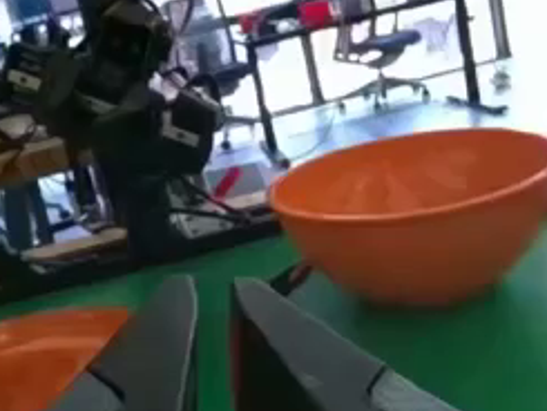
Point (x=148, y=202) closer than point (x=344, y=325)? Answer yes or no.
No

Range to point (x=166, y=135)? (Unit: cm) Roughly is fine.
59 cm

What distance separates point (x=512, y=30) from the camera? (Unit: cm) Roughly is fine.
480 cm

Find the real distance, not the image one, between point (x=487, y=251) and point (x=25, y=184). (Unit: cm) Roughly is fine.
147 cm

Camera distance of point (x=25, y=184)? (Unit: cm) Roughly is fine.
176 cm

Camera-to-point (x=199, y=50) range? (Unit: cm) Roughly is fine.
464 cm

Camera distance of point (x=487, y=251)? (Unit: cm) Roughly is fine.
50 cm

